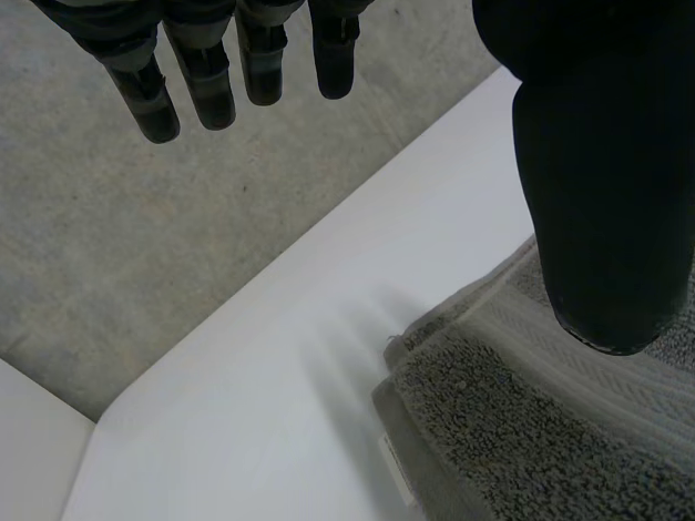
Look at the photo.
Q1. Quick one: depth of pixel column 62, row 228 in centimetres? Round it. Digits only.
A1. 52

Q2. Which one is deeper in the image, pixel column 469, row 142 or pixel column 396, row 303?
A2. pixel column 469, row 142

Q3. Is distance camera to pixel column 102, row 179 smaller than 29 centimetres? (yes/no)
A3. no

